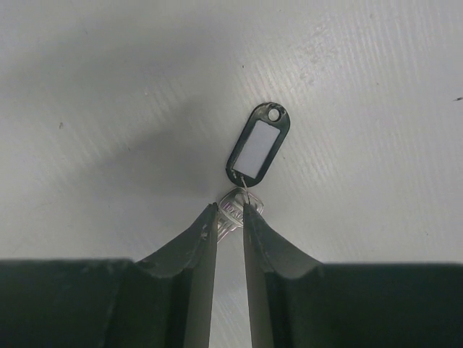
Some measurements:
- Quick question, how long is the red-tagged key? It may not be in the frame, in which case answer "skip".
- skip
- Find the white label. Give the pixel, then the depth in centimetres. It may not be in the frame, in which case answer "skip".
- (257, 148), 15 cm
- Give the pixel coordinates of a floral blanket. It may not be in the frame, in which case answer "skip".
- skip
